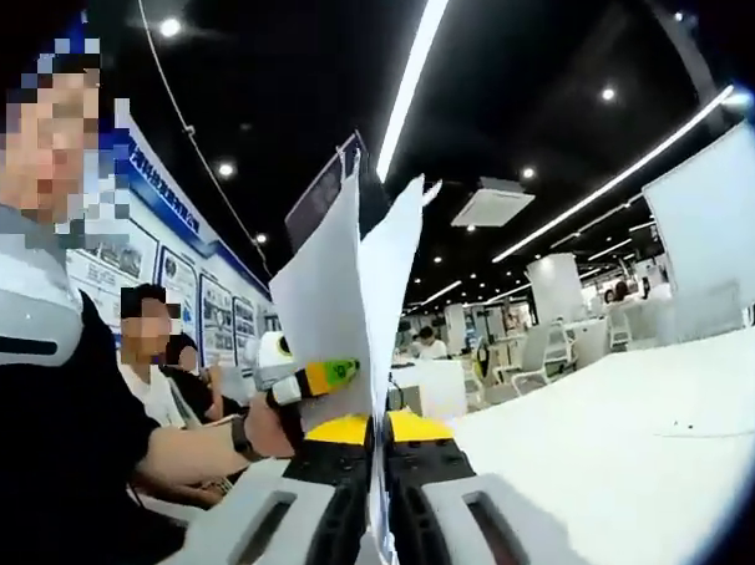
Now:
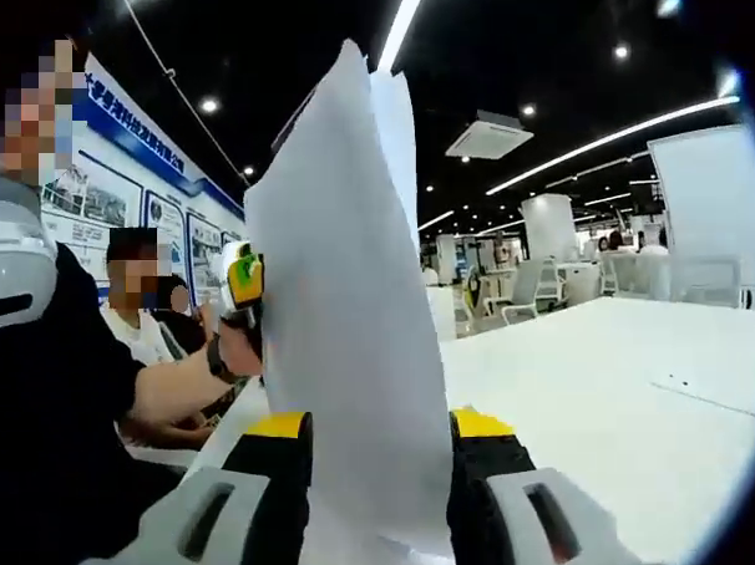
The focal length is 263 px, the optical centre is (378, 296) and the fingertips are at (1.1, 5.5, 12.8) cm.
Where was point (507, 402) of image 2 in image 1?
[516, 471]
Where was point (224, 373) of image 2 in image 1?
[249, 452]
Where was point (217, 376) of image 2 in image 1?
[240, 453]
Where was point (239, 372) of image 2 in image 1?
[264, 453]
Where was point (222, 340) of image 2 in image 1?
[251, 420]
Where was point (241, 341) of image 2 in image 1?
[273, 424]
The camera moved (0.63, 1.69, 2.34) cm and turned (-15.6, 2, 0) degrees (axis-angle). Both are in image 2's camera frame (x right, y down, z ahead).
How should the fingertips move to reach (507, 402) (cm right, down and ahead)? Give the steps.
Match in image 1: (516, 471)
Lens distortion: too large to triangulate
Depth by eye ~ 29.0 cm
Right of the camera ~ 16.7 cm
Down from the camera ~ 13.7 cm
From the fingertips = (right, down, depth) - fingertips = (16.7, 13.7, 29.0) - (1.1, 5.5, 12.8) = (15.6, 8.2, 16.2) cm
If I closed now, would that point be between the fingertips? no
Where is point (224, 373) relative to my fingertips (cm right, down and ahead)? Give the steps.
Match in image 1: (249, 452)
Lens distortion: too large to triangulate
Depth by eye ~ 27.5 cm
Right of the camera ~ -19.0 cm
Down from the camera ~ 9.6 cm
From the fingertips = (right, down, depth) - fingertips = (-19.0, 9.6, 27.5) - (1.1, 5.5, 12.8) = (-20.1, 4.1, 14.7) cm
If I closed now, would that point be between the fingertips? no
